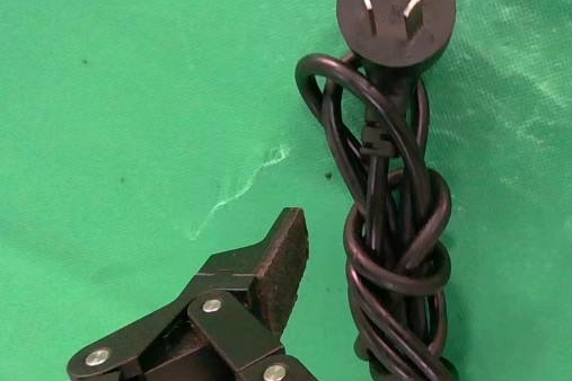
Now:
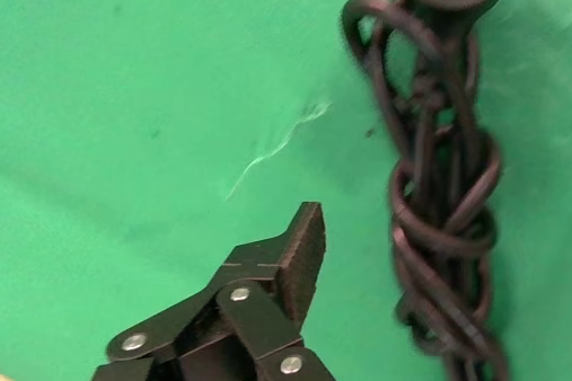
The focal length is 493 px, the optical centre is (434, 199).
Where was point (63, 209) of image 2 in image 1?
[30, 252]
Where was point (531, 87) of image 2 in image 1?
[478, 132]
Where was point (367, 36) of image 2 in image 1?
[321, 88]
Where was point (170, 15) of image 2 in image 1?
[136, 67]
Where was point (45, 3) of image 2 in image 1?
[14, 57]
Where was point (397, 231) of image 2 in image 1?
[352, 273]
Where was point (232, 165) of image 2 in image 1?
[198, 207]
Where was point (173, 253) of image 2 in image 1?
[140, 293]
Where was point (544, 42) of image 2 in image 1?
[488, 91]
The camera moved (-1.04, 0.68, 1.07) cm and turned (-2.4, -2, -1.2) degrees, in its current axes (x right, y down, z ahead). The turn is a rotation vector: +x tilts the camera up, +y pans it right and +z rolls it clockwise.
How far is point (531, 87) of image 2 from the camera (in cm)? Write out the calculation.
In image 1: (478, 132)
Lens distortion: small
Without the rotation = (478, 132) rotated by (2.4, 2, 1.2) degrees = (497, 112)
Disparity in x = 497 - 531 = -34 px
Pixels from centre = 497 - 434 = 63 px
Depth = (focal length * move right - pixels from centre * move ahead) / disparity = (493 * (-1.04) - 63 * 1.07) / (-34) = (-512.72 - 67.41) / (-34) = -580.13 / (-34) = 17.1 cm
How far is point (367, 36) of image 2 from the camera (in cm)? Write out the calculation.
In image 1: (321, 88)
Lens distortion: small
Without the rotation = (321, 88) rotated by (2.4, 2, 1.2) degrees = (340, 65)
Disparity in y = 65 - 36 = 29 px
Pixels from centre = 65 - 199 = -134 px
Depth = (focal length * move down - pixels from centre * move ahead) / disparity = (493 * 0.68 - (-134) * 1.07) / 29 = (335.24 - (-143.38)) / 29 = 478.62 / 29 = 16.5 cm
